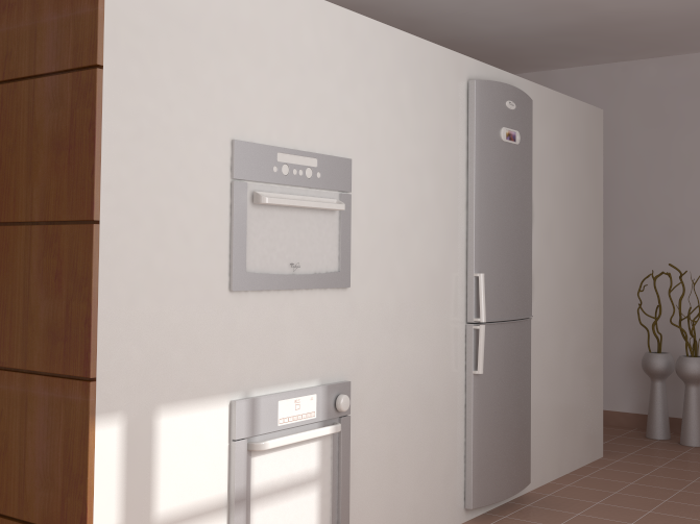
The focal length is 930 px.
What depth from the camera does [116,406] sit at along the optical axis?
7.92 ft

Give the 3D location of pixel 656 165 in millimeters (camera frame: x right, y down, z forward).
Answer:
(2058, -652, 6209)

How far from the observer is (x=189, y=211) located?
2619mm

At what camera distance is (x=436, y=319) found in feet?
12.4

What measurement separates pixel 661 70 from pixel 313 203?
4030 millimetres

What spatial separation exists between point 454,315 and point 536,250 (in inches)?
34.9

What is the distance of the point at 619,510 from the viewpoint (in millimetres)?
4204

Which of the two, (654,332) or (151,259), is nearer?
(151,259)

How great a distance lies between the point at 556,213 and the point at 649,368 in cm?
166

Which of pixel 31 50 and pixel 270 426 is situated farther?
pixel 270 426

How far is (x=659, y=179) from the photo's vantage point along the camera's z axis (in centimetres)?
620

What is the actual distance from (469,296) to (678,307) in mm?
2381

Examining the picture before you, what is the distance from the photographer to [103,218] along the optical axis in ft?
7.77

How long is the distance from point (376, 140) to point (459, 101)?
2.24ft

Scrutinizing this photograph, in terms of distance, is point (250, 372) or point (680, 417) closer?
point (250, 372)

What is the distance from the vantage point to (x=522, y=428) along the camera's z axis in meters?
4.32

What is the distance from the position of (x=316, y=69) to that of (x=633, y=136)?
3800mm

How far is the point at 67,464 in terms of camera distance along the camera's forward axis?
2.39 meters

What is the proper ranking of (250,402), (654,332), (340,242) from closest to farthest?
(250,402) → (340,242) → (654,332)

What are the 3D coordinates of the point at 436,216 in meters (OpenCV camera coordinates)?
(0.35, -0.19, 3.77)

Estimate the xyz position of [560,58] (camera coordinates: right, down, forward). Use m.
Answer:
(1.44, -1.39, 6.27)

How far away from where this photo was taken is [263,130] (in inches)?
113

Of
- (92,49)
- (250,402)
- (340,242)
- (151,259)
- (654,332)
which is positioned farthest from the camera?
(654,332)
